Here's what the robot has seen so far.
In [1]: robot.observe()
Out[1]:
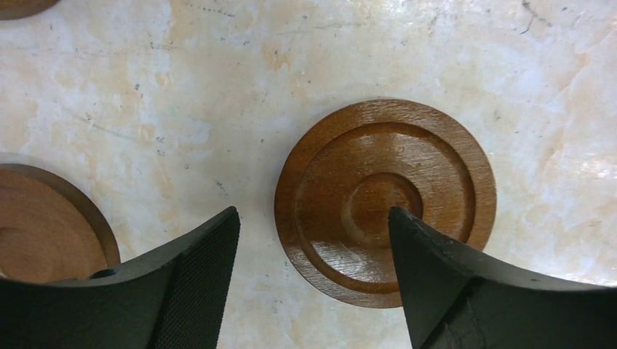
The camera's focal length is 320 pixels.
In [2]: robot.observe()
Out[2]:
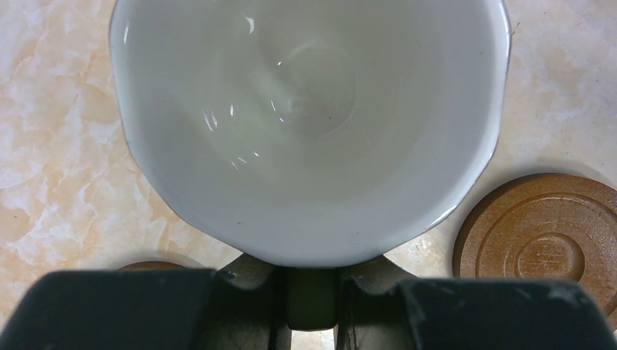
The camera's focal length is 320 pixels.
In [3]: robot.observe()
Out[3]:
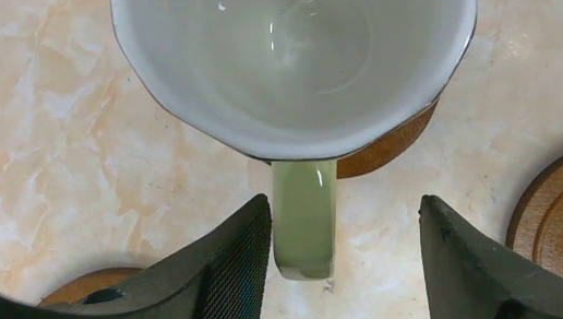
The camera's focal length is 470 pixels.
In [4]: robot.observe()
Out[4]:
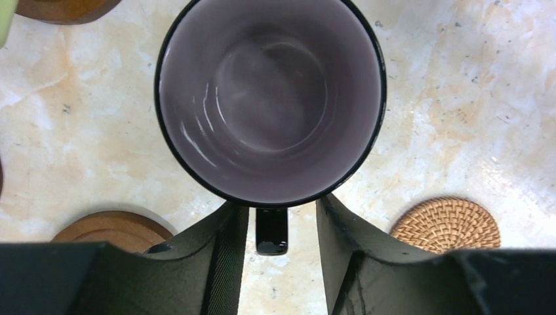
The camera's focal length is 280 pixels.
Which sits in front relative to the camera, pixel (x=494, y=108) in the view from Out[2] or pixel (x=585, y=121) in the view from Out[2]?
pixel (x=494, y=108) in the view from Out[2]

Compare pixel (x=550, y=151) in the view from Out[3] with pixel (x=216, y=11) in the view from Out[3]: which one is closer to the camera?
pixel (x=216, y=11) in the view from Out[3]

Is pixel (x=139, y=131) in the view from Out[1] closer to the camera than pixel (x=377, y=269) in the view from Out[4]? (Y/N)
N.

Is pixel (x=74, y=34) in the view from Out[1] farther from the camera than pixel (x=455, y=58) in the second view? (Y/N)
Y.

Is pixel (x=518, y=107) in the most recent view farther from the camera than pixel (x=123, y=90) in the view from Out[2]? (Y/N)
Y.

